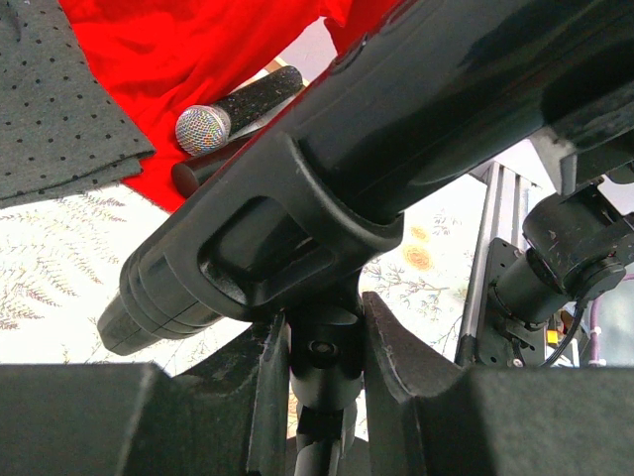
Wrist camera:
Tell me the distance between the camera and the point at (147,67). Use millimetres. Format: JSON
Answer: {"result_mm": 472}
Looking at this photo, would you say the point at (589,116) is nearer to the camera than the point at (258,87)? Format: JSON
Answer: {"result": true}
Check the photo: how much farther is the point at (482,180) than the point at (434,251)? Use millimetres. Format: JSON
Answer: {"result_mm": 197}
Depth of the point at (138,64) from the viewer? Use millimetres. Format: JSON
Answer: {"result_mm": 472}
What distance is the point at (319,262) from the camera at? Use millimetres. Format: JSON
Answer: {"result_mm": 94}
